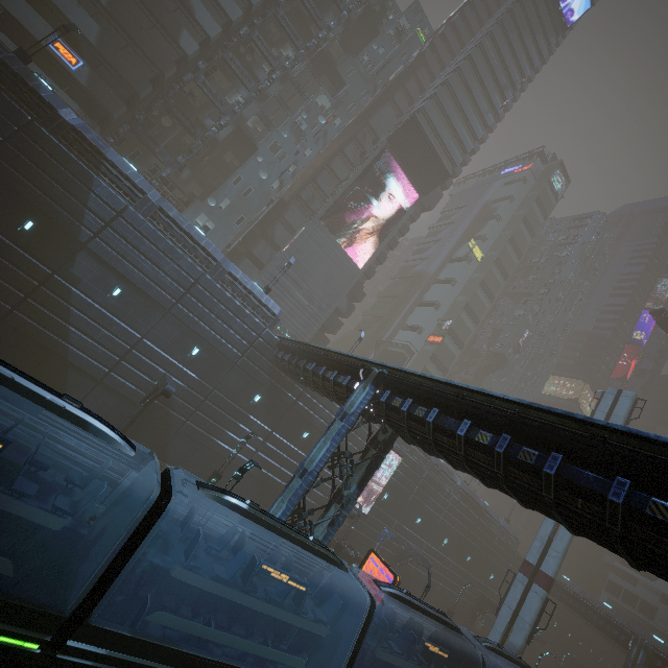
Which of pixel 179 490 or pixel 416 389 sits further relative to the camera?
pixel 179 490

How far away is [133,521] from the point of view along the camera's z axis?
7453 millimetres

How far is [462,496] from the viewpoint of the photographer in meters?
40.4

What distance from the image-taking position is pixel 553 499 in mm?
8188

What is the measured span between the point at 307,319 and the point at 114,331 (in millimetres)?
21663

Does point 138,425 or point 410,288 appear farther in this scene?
point 410,288

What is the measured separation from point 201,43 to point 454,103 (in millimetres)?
31605

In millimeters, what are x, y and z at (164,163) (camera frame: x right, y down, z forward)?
(-15822, -15919, 31156)

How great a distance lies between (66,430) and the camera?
59.6ft

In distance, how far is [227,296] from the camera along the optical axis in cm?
2458

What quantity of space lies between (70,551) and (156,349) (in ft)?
50.7

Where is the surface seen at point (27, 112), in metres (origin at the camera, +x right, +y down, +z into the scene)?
(-17.28, -12.51, 18.84)

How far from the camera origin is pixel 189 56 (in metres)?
30.6

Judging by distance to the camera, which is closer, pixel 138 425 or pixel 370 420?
pixel 370 420

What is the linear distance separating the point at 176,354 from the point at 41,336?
7385 mm

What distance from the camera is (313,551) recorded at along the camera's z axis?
1075 cm

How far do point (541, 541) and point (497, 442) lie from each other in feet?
80.9

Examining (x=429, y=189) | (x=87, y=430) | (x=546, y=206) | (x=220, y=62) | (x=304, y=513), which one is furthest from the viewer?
(x=546, y=206)

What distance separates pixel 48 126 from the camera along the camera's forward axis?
19328 mm

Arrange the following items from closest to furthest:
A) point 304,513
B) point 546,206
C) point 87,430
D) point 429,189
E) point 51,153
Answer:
point 87,430, point 304,513, point 51,153, point 429,189, point 546,206

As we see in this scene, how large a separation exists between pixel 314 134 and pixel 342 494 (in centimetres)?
3988

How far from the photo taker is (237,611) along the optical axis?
1061cm

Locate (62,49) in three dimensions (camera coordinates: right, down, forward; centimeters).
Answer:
(-2124, -2222, 2609)
